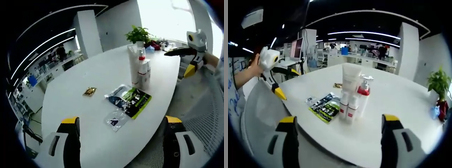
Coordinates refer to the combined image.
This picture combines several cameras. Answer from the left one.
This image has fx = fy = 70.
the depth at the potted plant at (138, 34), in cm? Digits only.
81.3
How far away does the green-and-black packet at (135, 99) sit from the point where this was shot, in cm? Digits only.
26.9
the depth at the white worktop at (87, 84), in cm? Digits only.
42.8
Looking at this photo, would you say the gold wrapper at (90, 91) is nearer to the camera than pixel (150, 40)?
yep
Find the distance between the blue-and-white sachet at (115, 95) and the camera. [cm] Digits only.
31.0
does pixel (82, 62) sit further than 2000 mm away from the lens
nope
